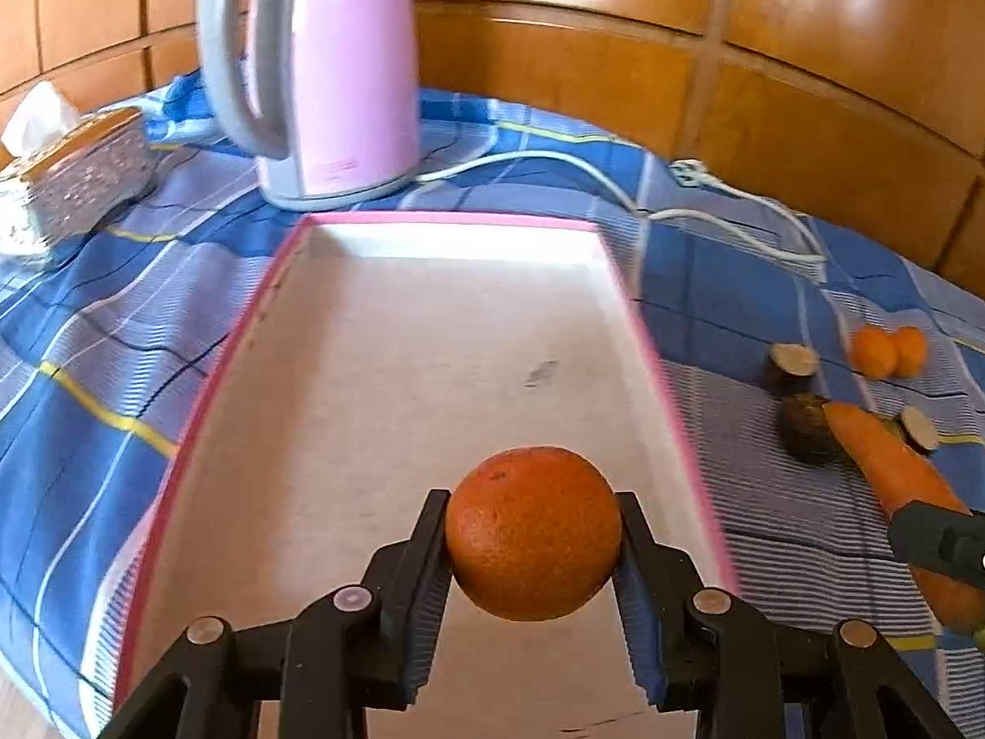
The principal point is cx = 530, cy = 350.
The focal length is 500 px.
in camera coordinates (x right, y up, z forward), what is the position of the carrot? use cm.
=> [19.0, -4.8, 20.3]
